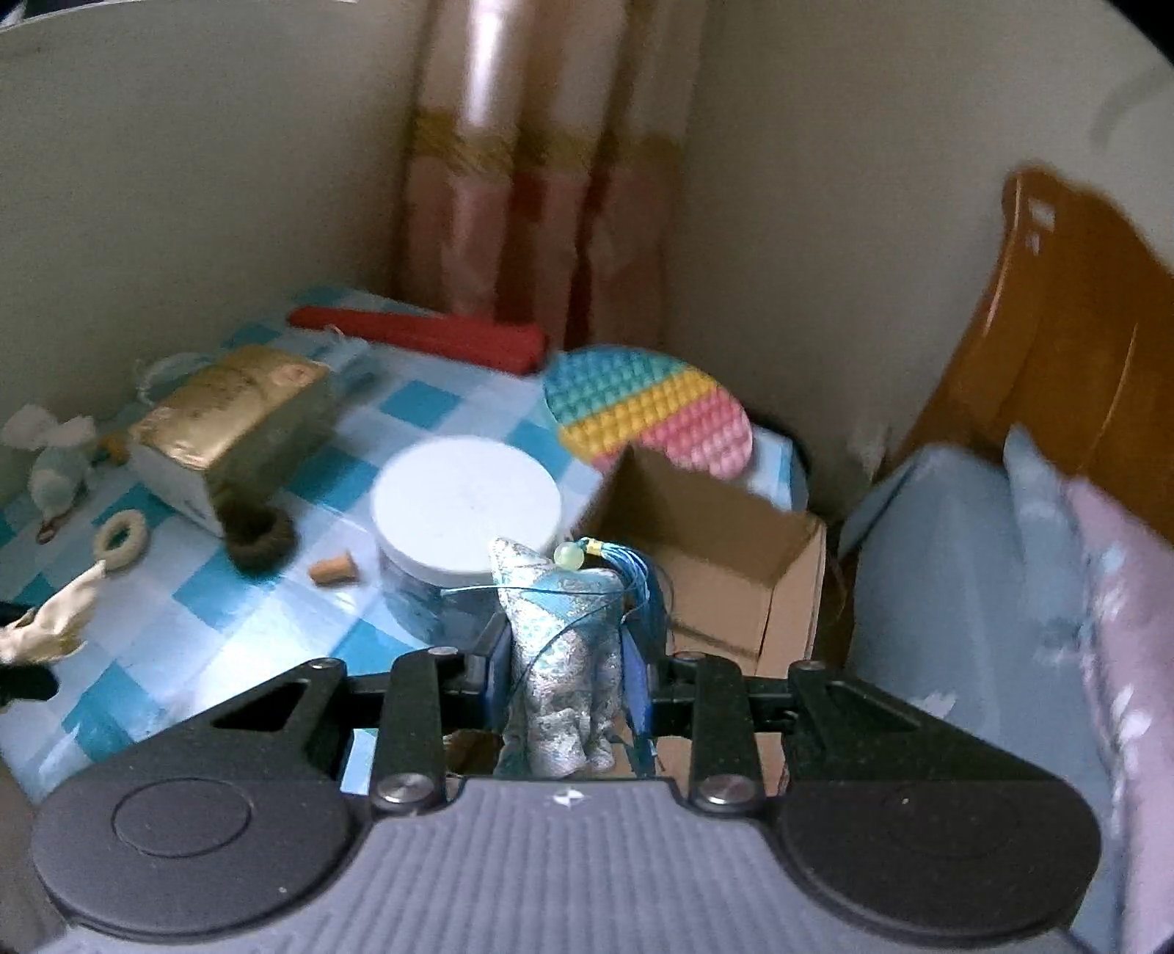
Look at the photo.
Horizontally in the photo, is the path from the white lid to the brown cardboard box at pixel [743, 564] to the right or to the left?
Right.
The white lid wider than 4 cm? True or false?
True.
